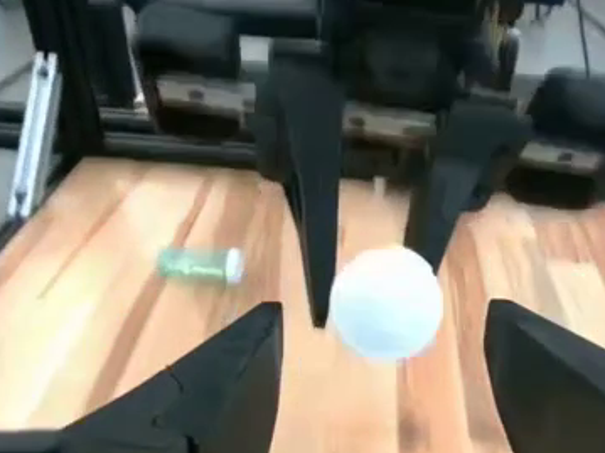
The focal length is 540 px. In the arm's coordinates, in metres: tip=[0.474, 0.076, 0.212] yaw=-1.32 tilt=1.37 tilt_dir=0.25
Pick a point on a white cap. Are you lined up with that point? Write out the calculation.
White cap: pixel (383, 303)
Spot straight below the gripper: below the picture
Gap right in the picture ≈ 0.000 m
Gap up in the picture ≈ 0.012 m
Picture right, in the arm's axes = (cos(yaw), sin(yaw)) = (cos(-1.32), sin(-1.32)) = (0.248, -0.969)
Picture up, in the arm's axes = (-sin(yaw), cos(yaw)) = (0.969, 0.248)
Move = gap right * picture right + gap up * picture up = 0.000 * (0.248, -0.969) + 0.012 * (0.969, 0.248) = (0.012, 0.003) m
New position = tip + move = (0.474, 0.076) + (0.012, 0.003) = (0.486, 0.079) m
Distance to move = sqrt(0.012^2 + 0.003^2) = 0.012 m
Lined up (within 0.02 m)? 0.012 < 0.02, so yes
